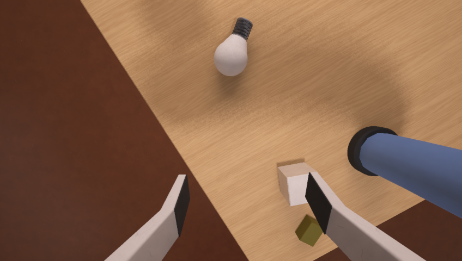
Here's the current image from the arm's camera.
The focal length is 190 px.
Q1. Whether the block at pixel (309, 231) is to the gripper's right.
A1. Yes

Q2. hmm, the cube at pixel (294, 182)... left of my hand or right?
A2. right

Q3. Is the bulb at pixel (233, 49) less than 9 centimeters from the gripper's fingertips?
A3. No

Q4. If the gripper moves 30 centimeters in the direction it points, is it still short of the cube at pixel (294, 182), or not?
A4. No

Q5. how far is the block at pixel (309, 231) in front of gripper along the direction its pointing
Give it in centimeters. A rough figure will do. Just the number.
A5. 15

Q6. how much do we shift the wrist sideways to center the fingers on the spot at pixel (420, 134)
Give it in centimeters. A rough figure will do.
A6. right 34

